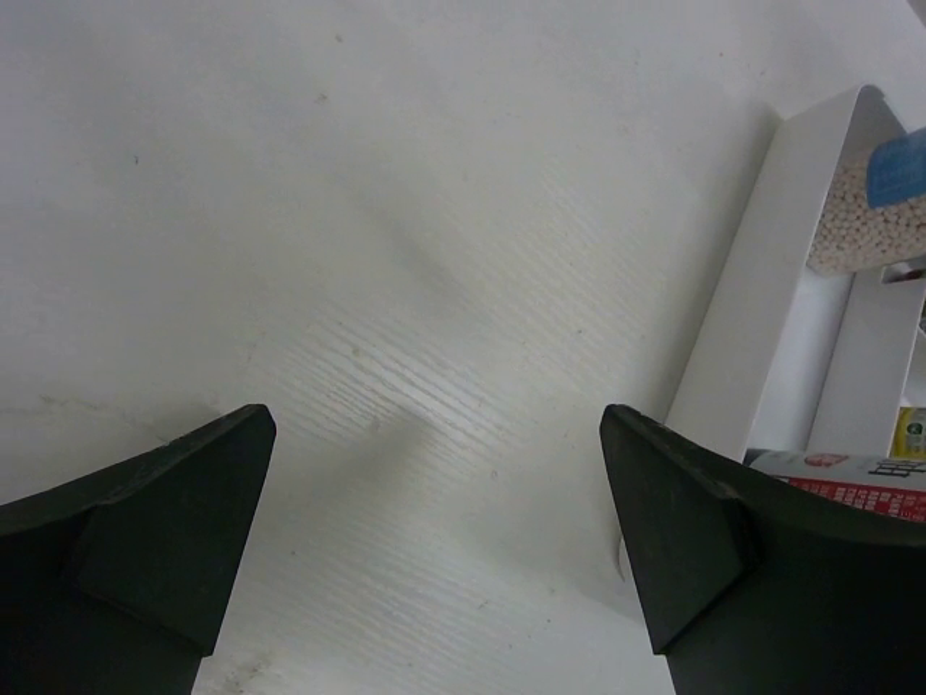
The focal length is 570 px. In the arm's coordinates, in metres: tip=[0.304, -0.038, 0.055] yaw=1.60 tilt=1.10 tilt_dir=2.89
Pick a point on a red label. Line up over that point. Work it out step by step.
Red label: at (883, 500)
Going straight down, the gripper lands at: (374, 423)
Error right in the image ≈ 0.139 m
Error up in the image ≈ -0.026 m
Image right, in the arm's axes = (cos(yaw), sin(yaw)) = (cos(1.60), sin(1.60)) = (-0.029, 1.000)
Image up, in the arm's axes = (-sin(yaw), cos(yaw)) = (-1.000, -0.029)
Move = error right · image right + error up · image up = 0.139 · (-0.029, 1.000) + (-0.026) · (-1.000, -0.029) = (0.022, 0.140) m
Target = tip + move = (0.304, -0.038) + (0.022, 0.140) = (0.326, 0.102) m
Distance to move = √(0.022² + 0.140²) = 0.142 m
Lined up before the move (within 0.02 m)? 0.142 ≥ 0.02, so no
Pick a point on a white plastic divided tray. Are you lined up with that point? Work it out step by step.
White plastic divided tray: at (799, 365)
Going straight down, the gripper lands at: (374, 423)
Error right in the image ≈ 0.230 m
Error up in the image ≈ 0.031 m
Image right, in the arm's axes = (cos(yaw), sin(yaw)) = (cos(1.60), sin(1.60)) = (-0.029, 1.000)
Image up, in the arm's axes = (-sin(yaw), cos(yaw)) = (-1.000, -0.029)
Move = error right · image right + error up · image up = 0.230 · (-0.029, 1.000) + 0.031 · (-1.000, -0.029) = (-0.038, 0.229) m
Target = tip + move = (0.304, -0.038) + (-0.038, 0.229) = (0.266, 0.191) m
Distance to move = √((-0.038)² + 0.229²) = 0.232 m
Lined up (within 0.02 m)? 0.232 ≥ 0.02, so no
